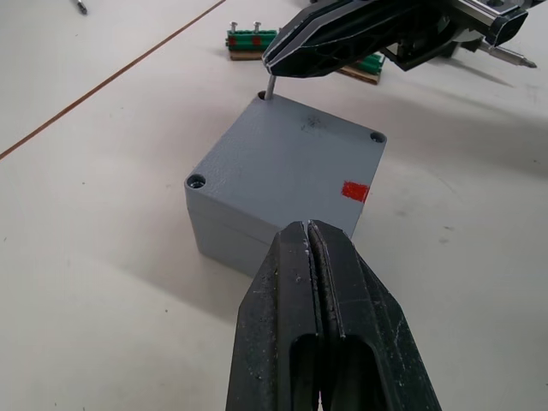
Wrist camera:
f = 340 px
Measured across, the lid seen at column 291, row 163 comes to 71 millimeters.
The distance from the camera to the lid seen at column 291, row 163 comes out to 154 millimeters.
The depth of the thin metal screw seen at column 270, row 86 is 173 millimeters.
